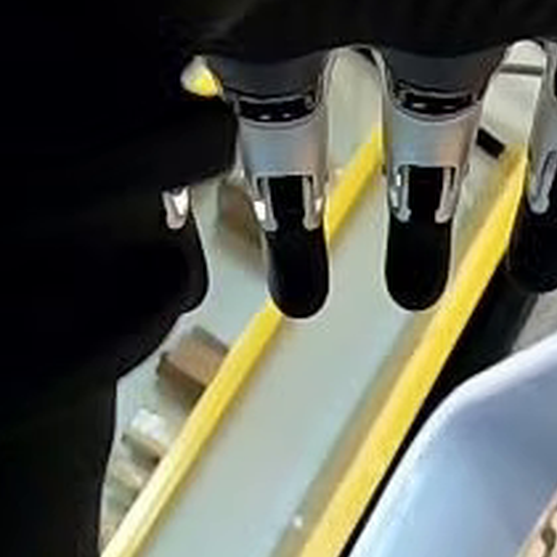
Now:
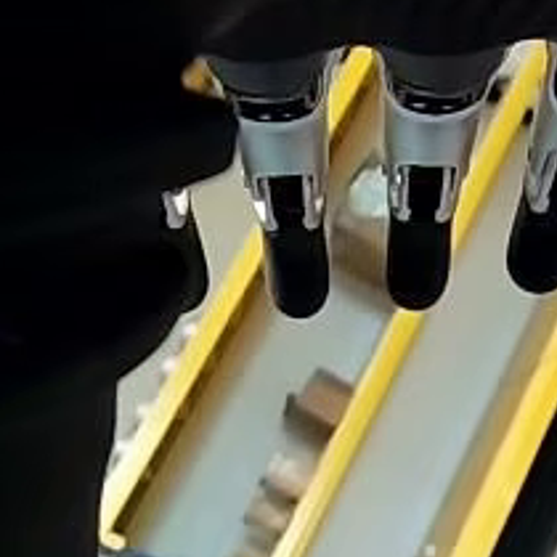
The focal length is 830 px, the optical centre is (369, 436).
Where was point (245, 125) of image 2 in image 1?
on the gripper
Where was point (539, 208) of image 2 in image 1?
on the gripper
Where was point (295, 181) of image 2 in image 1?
on the gripper
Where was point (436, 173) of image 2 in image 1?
on the gripper
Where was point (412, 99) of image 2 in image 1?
on the gripper
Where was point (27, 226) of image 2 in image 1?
on the gripper
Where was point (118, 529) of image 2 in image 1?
out of view
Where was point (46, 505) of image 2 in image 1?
on the gripper
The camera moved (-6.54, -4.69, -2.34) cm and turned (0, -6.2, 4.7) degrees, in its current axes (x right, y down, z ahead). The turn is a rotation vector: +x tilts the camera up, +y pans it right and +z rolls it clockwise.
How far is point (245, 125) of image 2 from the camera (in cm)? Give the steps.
In image 1: it moves with the camera, so can't triangulate
Depth by eye ~ 14.5 cm
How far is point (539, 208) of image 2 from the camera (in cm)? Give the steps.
In image 1: it moves with the camera, so can't triangulate
Depth by eye ~ 16.3 cm
